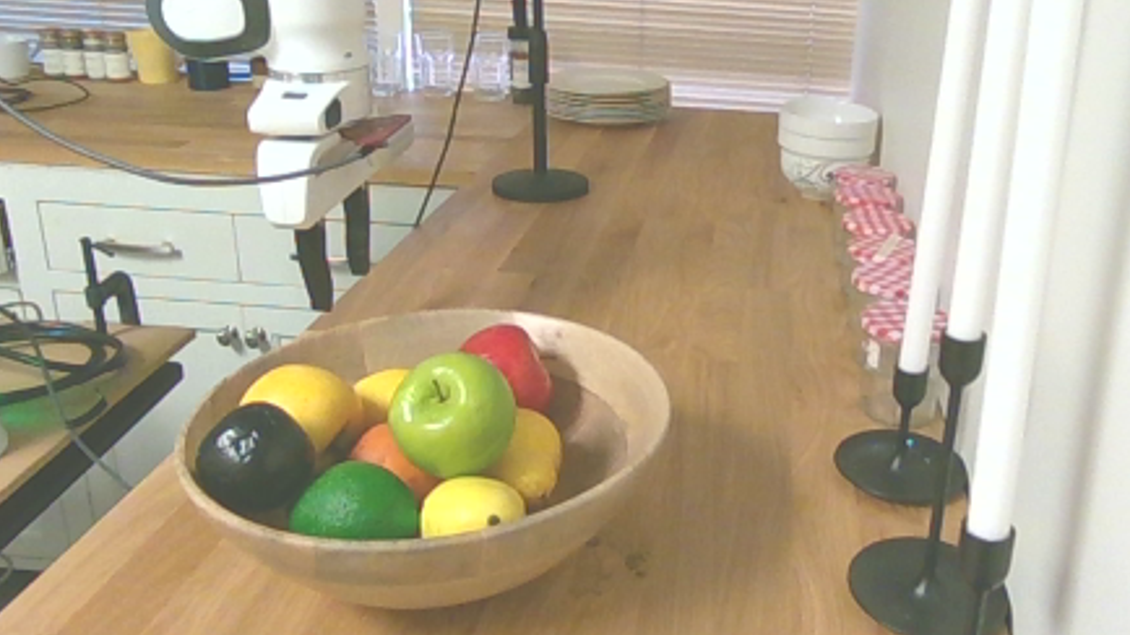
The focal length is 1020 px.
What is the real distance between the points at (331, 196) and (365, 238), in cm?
11.0
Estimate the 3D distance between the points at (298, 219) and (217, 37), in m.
0.166
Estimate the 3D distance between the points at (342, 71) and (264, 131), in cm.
8.8
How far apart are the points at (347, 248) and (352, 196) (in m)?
0.056
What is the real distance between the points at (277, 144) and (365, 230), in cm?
17.9
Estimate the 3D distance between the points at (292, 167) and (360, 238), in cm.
17.6
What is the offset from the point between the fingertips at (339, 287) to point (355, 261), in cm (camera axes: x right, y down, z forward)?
0.4, -2.4, 3.4
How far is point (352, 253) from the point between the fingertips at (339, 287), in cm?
4.5
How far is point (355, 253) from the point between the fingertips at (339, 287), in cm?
4.5
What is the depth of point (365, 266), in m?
1.027
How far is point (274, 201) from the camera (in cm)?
85.9
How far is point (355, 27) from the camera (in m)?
0.893
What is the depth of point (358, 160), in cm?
97.1
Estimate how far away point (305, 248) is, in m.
0.917
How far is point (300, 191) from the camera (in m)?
0.855
